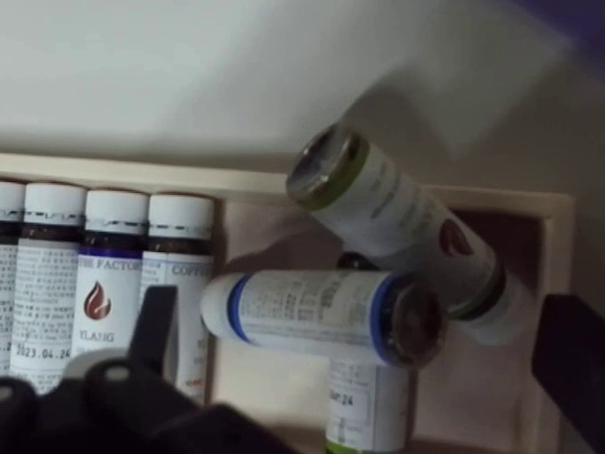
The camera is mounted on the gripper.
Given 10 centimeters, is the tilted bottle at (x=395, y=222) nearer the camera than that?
No
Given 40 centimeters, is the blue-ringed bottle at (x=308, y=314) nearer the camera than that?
Yes
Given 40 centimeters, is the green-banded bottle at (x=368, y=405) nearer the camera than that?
Yes
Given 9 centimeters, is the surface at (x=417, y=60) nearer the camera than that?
No
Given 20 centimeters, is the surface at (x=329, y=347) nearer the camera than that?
Yes
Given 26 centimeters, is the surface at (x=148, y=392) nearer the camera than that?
Yes
